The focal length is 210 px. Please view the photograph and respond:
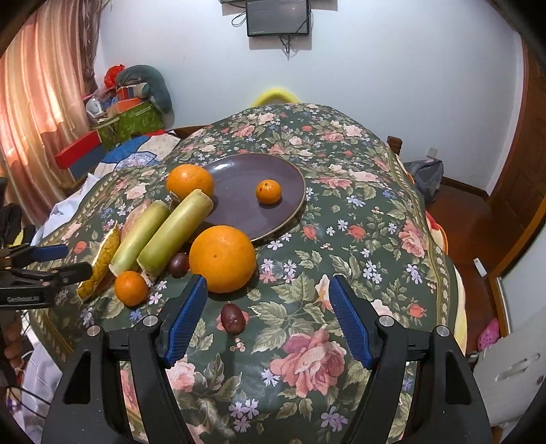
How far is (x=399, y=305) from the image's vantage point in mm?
179

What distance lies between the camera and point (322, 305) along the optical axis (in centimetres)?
18.1

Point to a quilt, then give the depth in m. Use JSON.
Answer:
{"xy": [126, 151], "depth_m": 0.850}

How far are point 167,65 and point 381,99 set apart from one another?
5.264 feet

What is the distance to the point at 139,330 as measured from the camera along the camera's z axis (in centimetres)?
6.2

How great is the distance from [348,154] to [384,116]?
1.15 m

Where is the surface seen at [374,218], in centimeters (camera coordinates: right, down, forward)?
(14.5, -1.0, 25.8)

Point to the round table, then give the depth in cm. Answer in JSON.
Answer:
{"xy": [341, 260], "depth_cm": 21.3}

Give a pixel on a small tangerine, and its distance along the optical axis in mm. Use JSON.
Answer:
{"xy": [269, 191], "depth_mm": 262}

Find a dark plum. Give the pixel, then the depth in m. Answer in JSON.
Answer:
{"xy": [233, 318], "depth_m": 0.160}

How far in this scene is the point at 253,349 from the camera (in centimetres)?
14.9

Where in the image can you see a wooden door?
[526, 164]

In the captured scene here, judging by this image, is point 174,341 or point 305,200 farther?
point 305,200

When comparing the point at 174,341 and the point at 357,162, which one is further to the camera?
the point at 357,162

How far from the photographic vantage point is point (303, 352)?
0.15 m

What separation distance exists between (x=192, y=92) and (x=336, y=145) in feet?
4.60

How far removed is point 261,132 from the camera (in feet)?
1.78

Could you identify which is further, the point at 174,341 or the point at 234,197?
the point at 234,197

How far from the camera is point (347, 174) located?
14.42 inches

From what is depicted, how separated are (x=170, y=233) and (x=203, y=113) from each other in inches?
62.22

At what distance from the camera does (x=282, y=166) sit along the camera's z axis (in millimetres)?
314

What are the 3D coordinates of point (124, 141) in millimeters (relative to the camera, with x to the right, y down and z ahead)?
(-1067, -638, 1225)

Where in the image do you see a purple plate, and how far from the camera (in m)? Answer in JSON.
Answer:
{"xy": [239, 205], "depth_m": 0.287}
